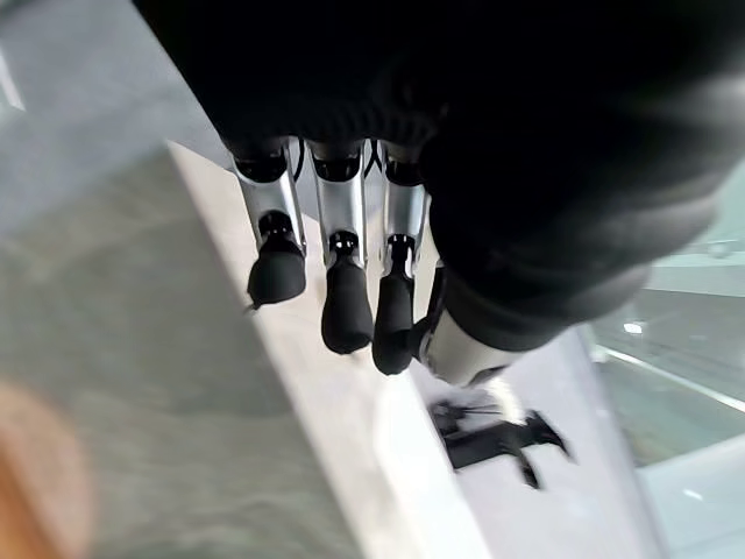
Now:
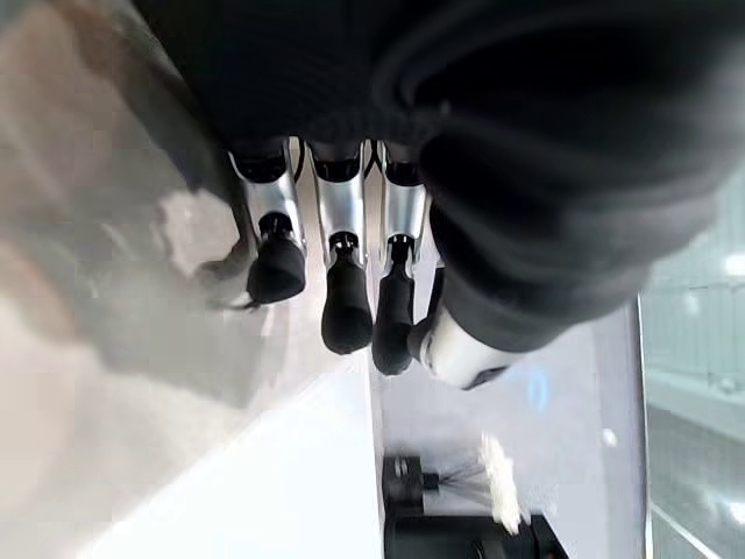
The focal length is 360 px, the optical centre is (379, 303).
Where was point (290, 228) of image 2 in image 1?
on the gripper
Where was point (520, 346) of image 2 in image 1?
on the gripper
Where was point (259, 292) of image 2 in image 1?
on the gripper
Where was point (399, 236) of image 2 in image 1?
on the gripper
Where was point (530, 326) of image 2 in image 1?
on the gripper
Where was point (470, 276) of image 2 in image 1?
on the gripper
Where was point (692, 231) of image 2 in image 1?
on the gripper
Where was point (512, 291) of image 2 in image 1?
on the gripper
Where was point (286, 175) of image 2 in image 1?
on the gripper
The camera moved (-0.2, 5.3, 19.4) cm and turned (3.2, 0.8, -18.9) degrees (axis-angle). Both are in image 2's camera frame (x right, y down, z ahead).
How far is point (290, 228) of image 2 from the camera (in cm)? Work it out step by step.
In image 1: it moves with the camera, so can't triangulate
Depth by eye ≈ 12.7 cm
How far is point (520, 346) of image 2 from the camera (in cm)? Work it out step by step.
In image 1: it moves with the camera, so can't triangulate
Depth by eye ≈ 8.3 cm
